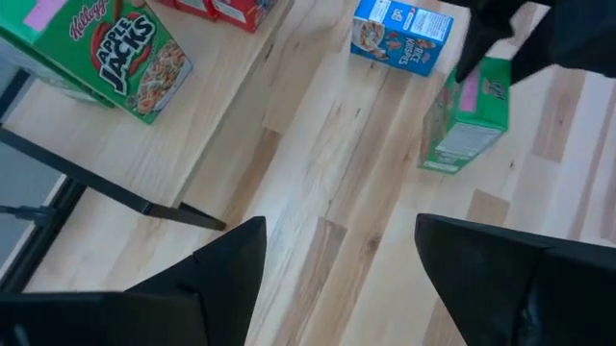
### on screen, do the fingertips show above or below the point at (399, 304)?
above

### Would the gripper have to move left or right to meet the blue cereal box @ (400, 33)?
right

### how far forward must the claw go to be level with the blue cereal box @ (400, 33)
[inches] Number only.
13.2

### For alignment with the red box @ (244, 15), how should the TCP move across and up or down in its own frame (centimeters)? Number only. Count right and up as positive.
[-7.2, 9.7]

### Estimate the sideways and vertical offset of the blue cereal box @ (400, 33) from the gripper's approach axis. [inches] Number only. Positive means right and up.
[4.0, 3.6]

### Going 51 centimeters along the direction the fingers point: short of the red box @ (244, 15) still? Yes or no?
no

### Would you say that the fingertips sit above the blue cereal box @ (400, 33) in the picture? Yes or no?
no

